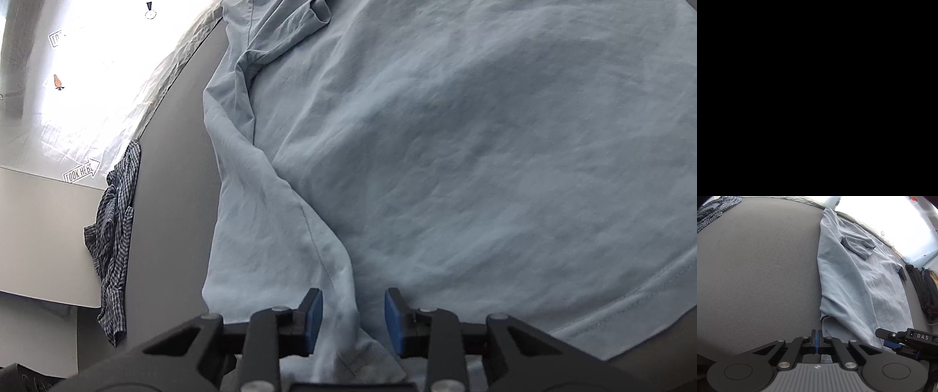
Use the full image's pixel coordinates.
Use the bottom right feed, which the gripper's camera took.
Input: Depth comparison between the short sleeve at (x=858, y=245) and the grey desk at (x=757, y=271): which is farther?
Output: the short sleeve
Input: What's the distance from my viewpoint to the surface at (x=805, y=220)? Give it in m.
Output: 0.332 metres
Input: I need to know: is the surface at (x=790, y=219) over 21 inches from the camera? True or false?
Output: false
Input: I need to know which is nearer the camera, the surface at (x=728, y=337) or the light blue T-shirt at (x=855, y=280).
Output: the surface at (x=728, y=337)
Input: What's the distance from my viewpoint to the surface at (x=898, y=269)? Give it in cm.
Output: 41.7 centimetres
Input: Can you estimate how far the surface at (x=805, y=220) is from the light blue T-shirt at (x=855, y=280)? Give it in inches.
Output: 12.1 inches
